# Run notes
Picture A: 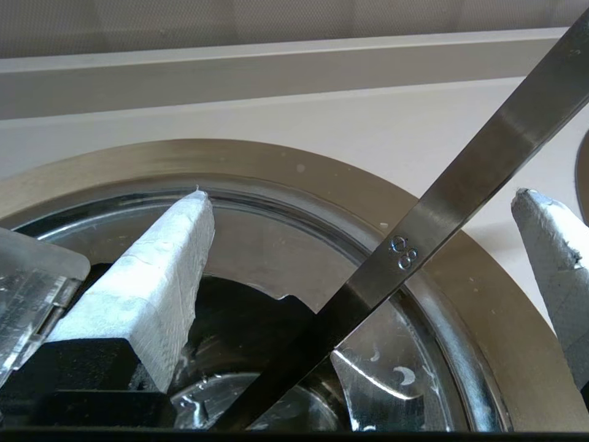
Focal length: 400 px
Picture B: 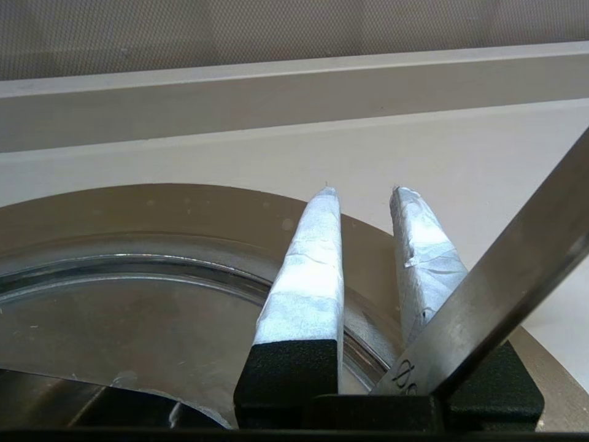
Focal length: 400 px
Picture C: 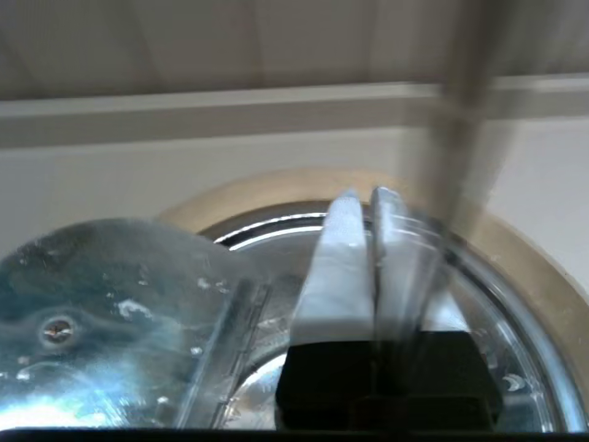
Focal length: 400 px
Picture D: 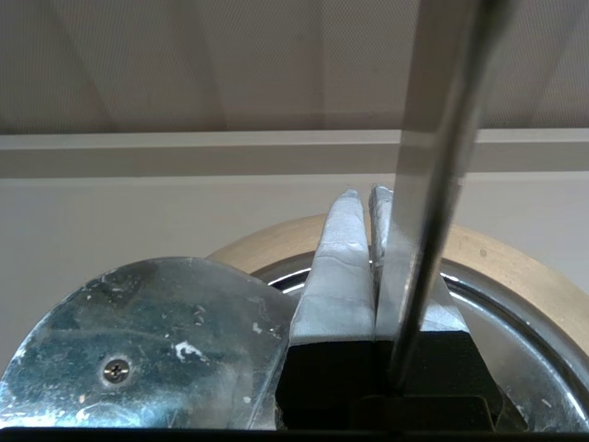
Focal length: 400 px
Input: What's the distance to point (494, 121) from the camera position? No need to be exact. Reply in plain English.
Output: The depth at point (494, 121) is 28 cm.
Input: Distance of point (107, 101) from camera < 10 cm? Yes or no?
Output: No
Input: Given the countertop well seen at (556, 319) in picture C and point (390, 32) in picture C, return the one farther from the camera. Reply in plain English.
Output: Comparing the countertop well seen at (556, 319) in picture C with point (390, 32) in picture C, the object at greater depth is point (390, 32) in picture C.
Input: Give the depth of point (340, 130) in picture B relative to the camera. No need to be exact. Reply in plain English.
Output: The picture puts point (340, 130) in picture B at a depth of 20 cm.
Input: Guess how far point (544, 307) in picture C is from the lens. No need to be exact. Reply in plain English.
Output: Measured from the camera, point (544, 307) in picture C is 20 cm away.
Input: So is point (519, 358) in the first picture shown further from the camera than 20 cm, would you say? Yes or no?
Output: No
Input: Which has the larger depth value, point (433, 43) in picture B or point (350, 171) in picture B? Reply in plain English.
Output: Between point (433, 43) in picture B and point (350, 171) in picture B, the greater distance from the camera belongs to point (433, 43) in picture B.
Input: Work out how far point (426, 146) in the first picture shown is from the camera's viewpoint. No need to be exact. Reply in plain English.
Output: The camera is separated from point (426, 146) in the first picture shown by 23 cm.
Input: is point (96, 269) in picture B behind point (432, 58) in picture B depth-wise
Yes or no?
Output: No
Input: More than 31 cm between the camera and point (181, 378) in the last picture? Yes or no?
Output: No
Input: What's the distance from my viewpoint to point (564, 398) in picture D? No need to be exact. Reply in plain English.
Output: Point (564, 398) in picture D is at a depth of 18 cm.
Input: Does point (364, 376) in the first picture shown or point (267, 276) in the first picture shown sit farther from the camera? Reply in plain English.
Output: Comparing how far point (364, 376) in the first picture shown and point (267, 276) in the first picture shown are from the camera, the farther is point (267, 276) in the first picture shown.
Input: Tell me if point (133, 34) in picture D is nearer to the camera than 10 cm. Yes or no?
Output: No
